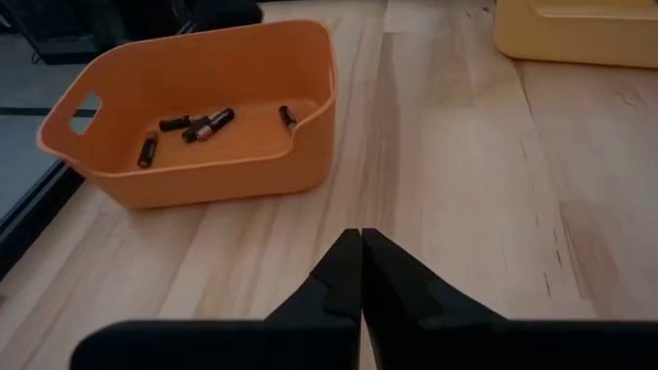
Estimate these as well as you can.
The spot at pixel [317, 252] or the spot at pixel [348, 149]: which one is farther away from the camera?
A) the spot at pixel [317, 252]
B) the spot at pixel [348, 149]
B)
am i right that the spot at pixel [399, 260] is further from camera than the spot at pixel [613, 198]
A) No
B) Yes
A)
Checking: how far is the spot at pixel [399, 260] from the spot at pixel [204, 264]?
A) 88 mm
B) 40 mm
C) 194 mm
C)
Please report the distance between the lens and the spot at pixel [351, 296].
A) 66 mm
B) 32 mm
A)
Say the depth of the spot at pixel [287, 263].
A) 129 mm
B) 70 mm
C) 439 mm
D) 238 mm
D)
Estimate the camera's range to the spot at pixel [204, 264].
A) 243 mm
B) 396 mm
A)
